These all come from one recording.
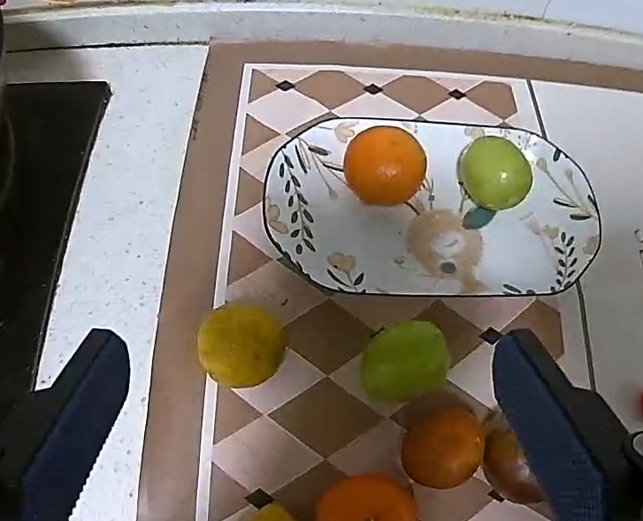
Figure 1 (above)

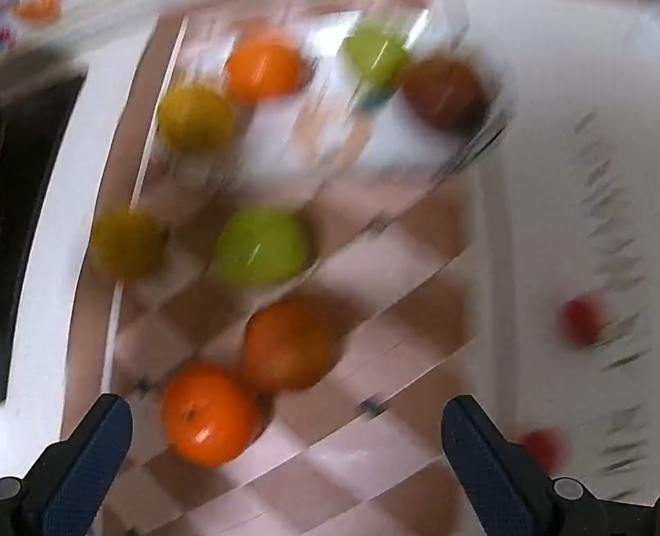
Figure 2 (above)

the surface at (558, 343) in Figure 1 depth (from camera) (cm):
39
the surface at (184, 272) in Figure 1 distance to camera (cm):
41
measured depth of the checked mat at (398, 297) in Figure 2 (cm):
27
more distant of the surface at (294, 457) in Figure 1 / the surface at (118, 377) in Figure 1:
surface at (294, 457) in Figure 1
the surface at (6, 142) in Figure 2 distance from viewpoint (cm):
42
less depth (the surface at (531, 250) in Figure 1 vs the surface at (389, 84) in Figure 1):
surface at (531, 250) in Figure 1
